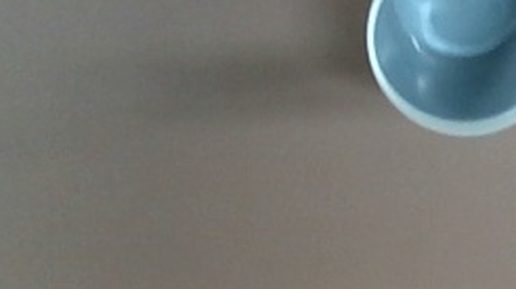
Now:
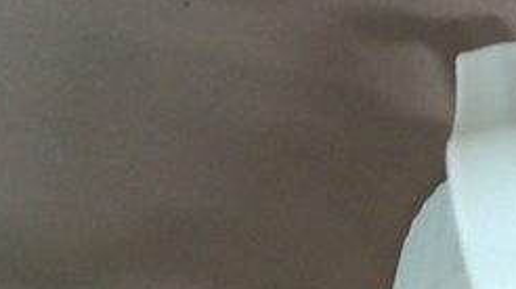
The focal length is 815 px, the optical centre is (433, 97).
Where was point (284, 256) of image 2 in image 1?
[337, 17]
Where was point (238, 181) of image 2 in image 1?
out of view
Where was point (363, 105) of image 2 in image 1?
out of view
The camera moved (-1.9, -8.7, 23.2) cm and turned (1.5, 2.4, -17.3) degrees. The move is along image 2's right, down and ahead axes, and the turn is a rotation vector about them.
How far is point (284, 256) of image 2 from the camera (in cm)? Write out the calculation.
Match in image 1: (337, 17)
Lens distortion: small
Corrected for the turn = (337, 17) rotated by (-1.5, -2.4, 17.3) degrees = (328, 8)
Shift in y = 8 - 256 = -248 px
Pixels from centre = 8 - 97 = -89 px
Depth = (focal length × move down - pixels from centre × move ahead) / shift = (815 × (-8.7) - (-89) × 23.2) / (-248) = (-7090.5 - (-2064.8)) / (-248) = -5025.7 / (-248) = 20.3 cm
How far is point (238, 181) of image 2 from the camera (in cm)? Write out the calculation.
Match in image 1: out of view, so can't triangulate
Depth ≈ 19.4 cm
